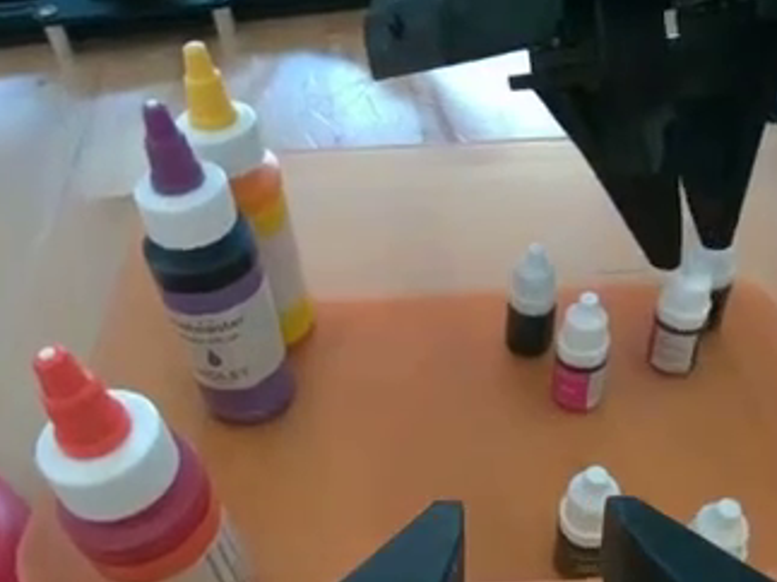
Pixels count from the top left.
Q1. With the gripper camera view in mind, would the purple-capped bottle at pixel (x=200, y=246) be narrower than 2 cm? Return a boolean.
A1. False

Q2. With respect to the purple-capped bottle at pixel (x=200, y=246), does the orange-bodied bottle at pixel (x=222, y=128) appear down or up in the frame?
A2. Up.

